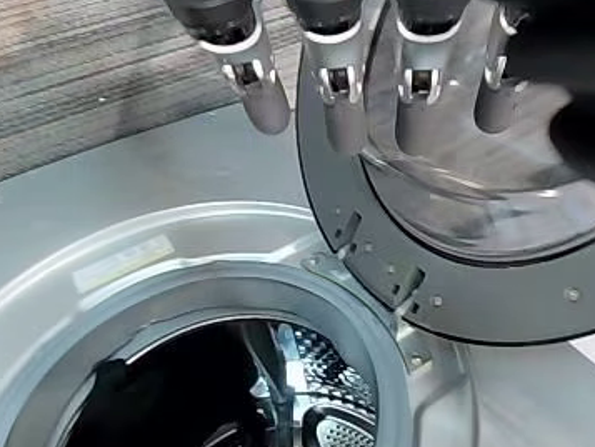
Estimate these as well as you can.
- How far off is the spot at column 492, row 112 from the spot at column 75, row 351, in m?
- 0.415 meters or so.
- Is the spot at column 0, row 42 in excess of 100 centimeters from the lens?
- No.
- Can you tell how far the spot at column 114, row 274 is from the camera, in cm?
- I'd estimate 51.9 centimeters.
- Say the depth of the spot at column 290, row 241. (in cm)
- It's about 51.8 centimeters away.
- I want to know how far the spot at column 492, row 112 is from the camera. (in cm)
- Somewhere near 19.2 centimeters.
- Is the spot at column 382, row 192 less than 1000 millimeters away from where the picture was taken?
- Yes.
